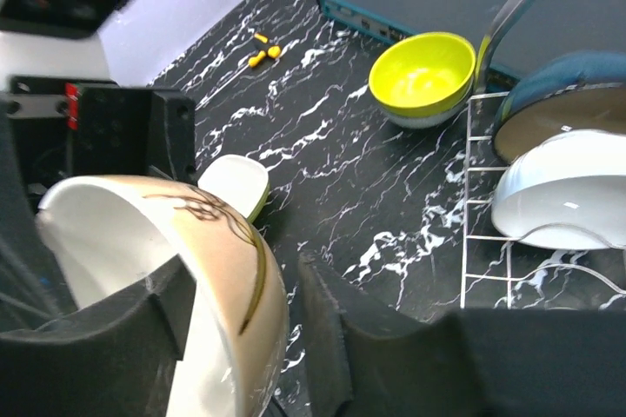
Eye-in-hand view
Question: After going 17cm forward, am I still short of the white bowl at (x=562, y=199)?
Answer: No.

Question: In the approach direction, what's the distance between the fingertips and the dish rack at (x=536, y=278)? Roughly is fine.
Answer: 10cm.

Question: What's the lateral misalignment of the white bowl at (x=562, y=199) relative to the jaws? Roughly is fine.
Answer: Right by 25cm.

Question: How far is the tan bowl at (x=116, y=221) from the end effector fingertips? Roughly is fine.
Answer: 6cm.

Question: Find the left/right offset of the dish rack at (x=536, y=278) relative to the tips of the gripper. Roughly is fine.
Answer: Right by 27cm.

